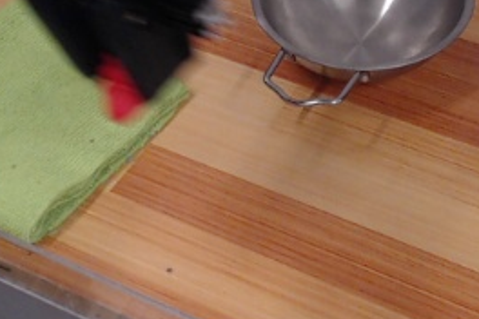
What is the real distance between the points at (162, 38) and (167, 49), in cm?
0.5
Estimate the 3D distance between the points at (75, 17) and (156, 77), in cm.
3.9
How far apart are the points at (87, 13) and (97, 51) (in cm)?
1.6
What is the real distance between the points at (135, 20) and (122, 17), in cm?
0.5
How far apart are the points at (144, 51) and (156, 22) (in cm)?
1.0
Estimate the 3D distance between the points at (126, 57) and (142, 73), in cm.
0.8
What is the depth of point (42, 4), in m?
0.37
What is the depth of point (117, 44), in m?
0.35
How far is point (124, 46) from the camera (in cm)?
35.3
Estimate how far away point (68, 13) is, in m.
0.38
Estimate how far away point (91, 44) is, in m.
0.39
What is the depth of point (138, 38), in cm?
34.8
